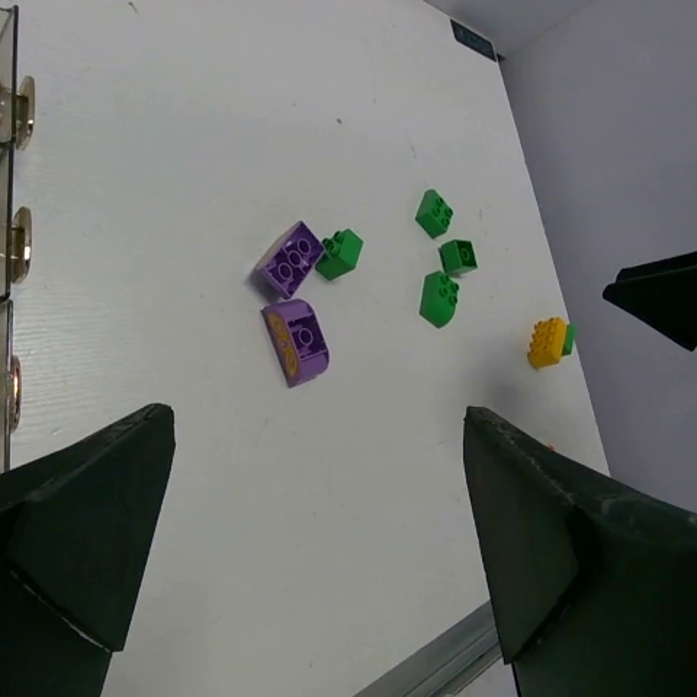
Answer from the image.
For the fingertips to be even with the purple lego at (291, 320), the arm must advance 20.6 cm.
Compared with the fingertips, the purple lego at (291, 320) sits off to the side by 3.0 cm to the left.
